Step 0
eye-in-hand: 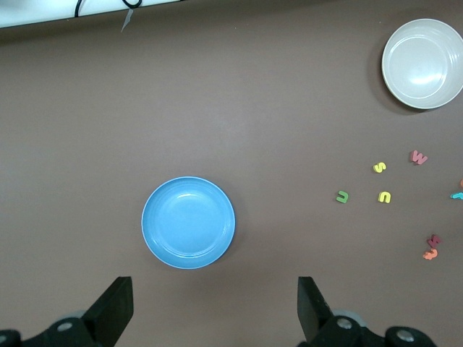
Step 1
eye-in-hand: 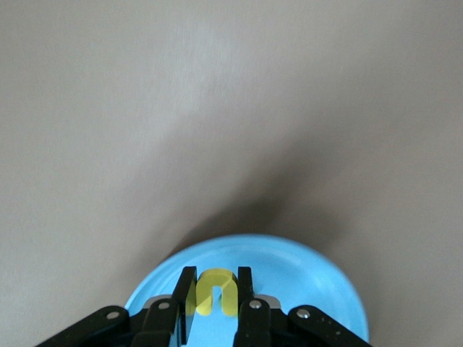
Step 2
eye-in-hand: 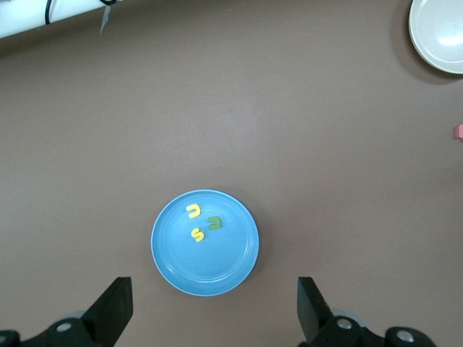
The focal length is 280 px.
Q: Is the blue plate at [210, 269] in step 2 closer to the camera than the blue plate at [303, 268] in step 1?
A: Nope.
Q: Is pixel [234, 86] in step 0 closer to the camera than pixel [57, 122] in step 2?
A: Nope.
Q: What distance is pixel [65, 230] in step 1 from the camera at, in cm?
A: 21.5 cm.
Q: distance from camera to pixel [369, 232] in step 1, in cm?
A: 23.2 cm.
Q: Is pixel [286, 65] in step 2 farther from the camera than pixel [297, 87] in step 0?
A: Nope.
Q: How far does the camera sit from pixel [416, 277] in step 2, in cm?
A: 54.3 cm.
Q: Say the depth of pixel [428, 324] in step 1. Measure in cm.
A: 25.1 cm.
